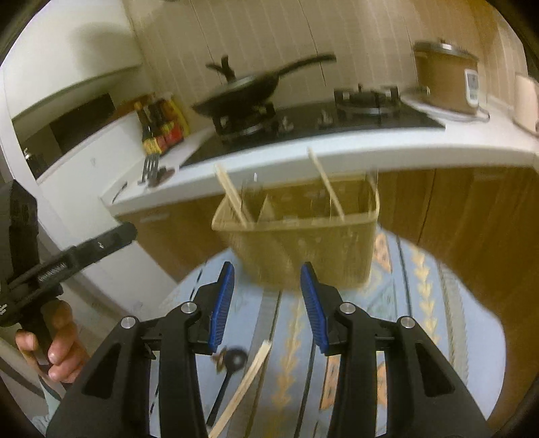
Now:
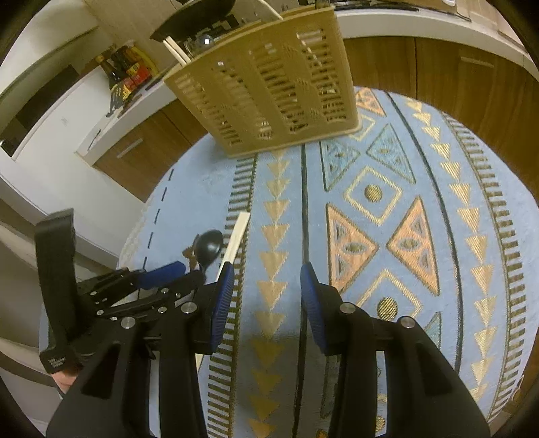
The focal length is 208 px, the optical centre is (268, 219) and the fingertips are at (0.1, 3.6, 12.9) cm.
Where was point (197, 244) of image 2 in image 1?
[226, 356]
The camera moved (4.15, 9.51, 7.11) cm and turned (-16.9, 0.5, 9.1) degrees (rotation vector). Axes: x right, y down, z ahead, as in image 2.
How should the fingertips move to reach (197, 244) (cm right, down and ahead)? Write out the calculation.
Same point in image 1: (226, 356)
Lens distortion: large, but it mostly cancels out here
With the camera's turn undone = (226, 356) rotated by (16.9, -0.5, -9.1) degrees = (245, 285)
Parallax in x = 245 - 197 = 48 px
Pixels from centre = 245 - 268 = -23 px
Depth = (focal length · move right - pixels from centre · move ahead) / parallax = (208 · 4.15 - (-23) · 7.11) / 48 = (863.2 - (-163.53)) / 48 = 1026.73 / 48 = 21.4 cm
Right of the camera ≈ -7.7 cm
Down from the camera ≈ 2.8 cm
From the fingertips = (right, down, depth) - fingertips = (-7.7, 2.8, 21.4) - (0.1, 3.6, 12.9) = (-7.8, -0.8, 8.5) cm
Between the fingers? no
